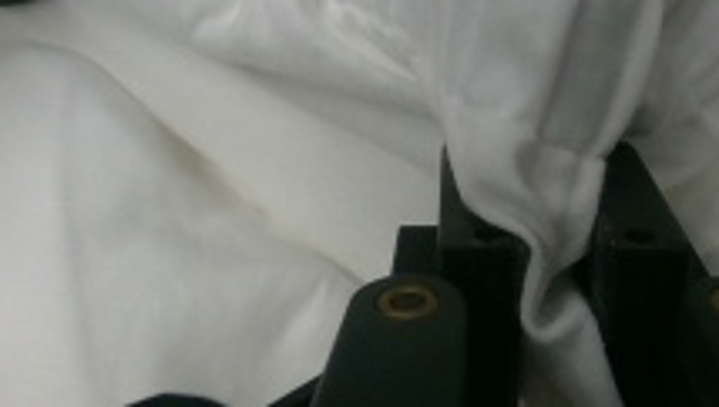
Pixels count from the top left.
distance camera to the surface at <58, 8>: 17.9 centimetres.
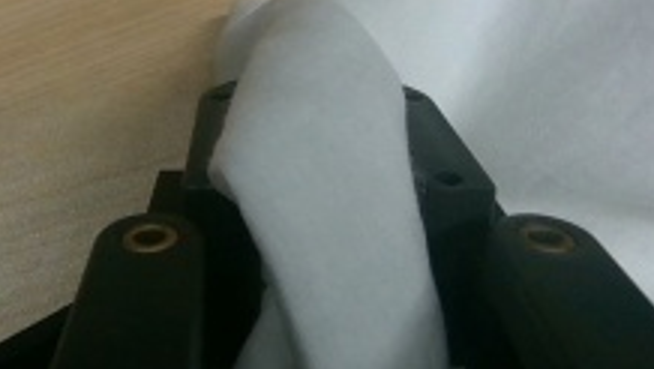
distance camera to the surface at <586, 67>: 12.6 centimetres.
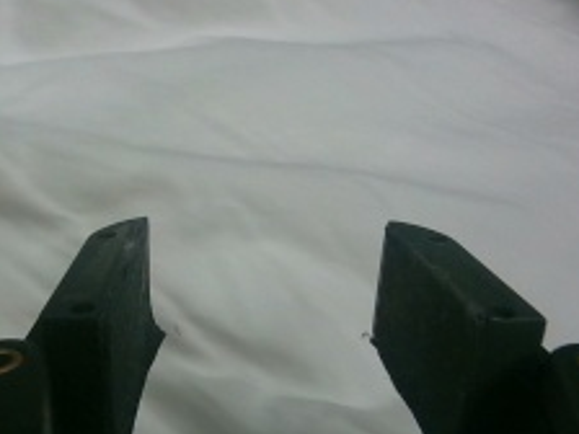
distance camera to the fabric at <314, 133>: 29.8 centimetres.
